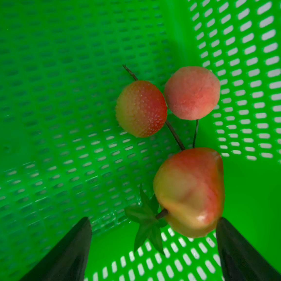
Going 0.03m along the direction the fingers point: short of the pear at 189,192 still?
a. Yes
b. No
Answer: b
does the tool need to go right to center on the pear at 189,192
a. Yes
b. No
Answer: a
